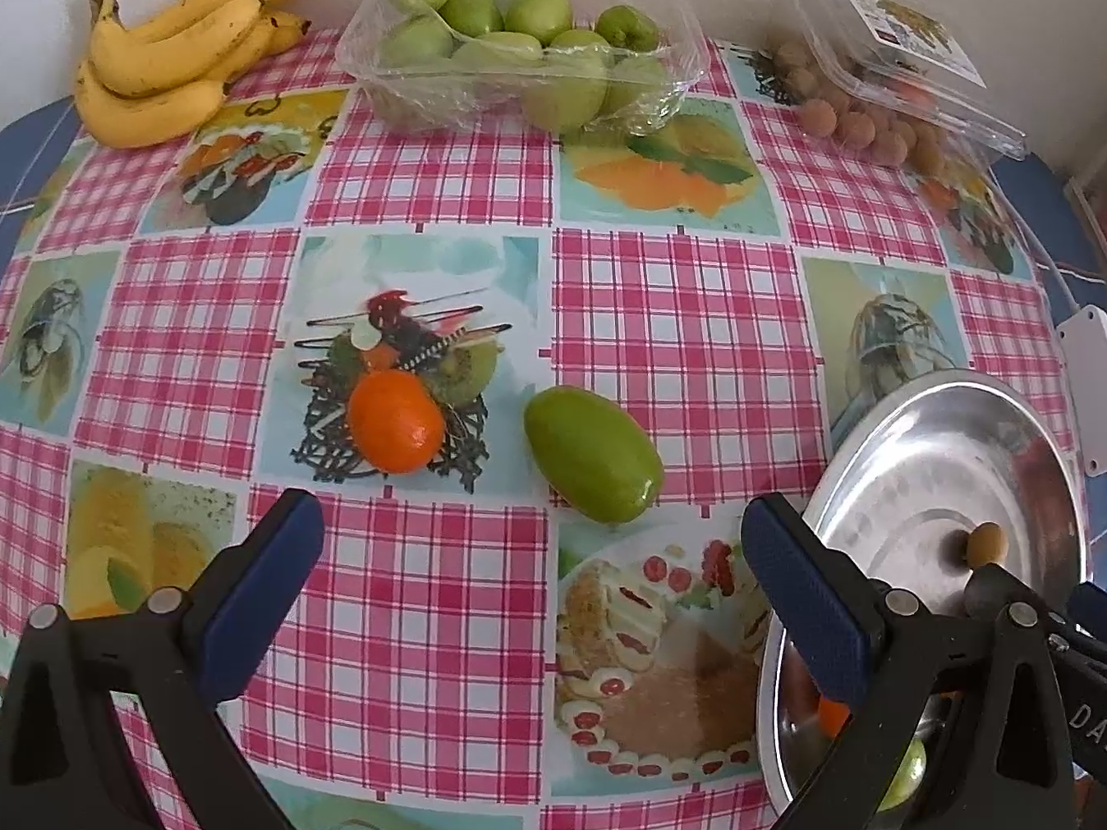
Horizontal position check: is the green fruit at pixel [585, 442] right or left of the orange at pixel [394, 420] in the image?
(A) right (B) left
-> A
From the camera's view, to reach the green fruit at pixel [585, 442], which way must the steel bowl at pixel [951, 454] travel horizontally?
(A) right (B) left
-> B
Is the green fruit at pixel [585, 442] narrow enough for a 74 mm grip?
(A) No (B) Yes
-> B
